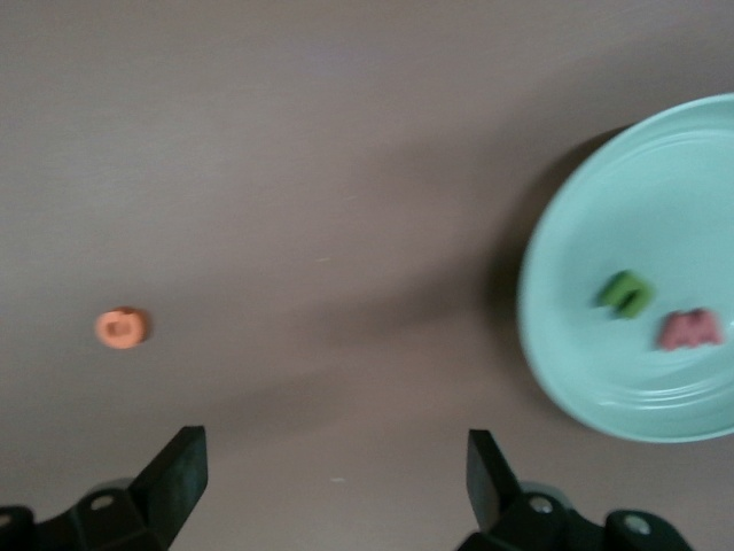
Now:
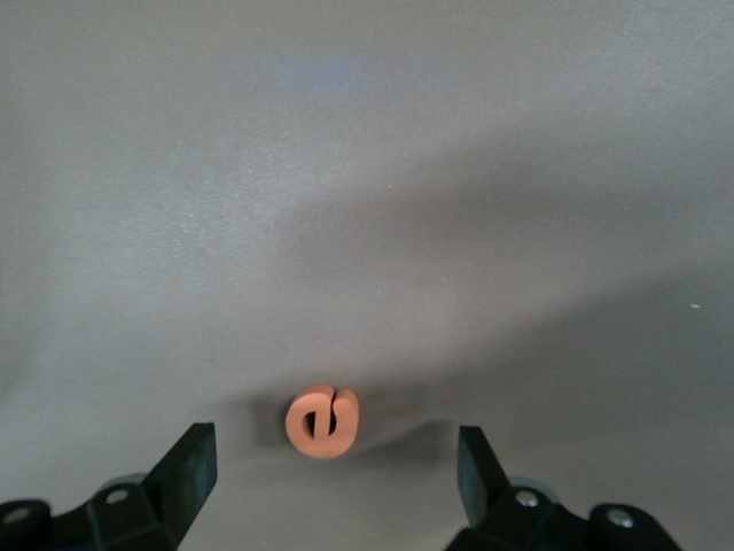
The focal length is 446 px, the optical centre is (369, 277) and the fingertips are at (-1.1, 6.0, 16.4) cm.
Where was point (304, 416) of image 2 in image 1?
[106, 324]
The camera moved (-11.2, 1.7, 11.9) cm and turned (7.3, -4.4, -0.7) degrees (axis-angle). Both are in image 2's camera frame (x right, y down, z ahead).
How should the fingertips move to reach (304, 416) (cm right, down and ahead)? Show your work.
Same point in image 1: (106, 324)
Lens distortion: small
Without the rotation = (106, 324) rotated by (-7.3, 4.4, 0.7) degrees = (145, 376)
Parallax in x = 145 - 304 = -159 px
Pixels from centre = 145 - 369 = -224 px
Depth = (focal length × move right - pixels from centre × move ahead) / parallax = (446 × (-11.2) - (-224) × 11.9) / (-159) = (-4995.2 - (-2665.6)) / (-159) = -2329.6 / (-159) = 14.7 cm
Right of the camera = (x - centre x) × depth / focal length = (304 - 369) × 14.7 / 446 = -2.1 cm
Down from the camera = (y - centre y) × depth / focal length = (416 - 277) × 14.7 / 446 = 4.6 cm
From the fingertips = (right, down, depth) - fingertips = (-2.1, 4.6, 14.7) - (-1.1, 6.0, 16.4) = (-1.0, -1.4, -1.7) cm
If I closed now, would that point be between the fingertips? maybe
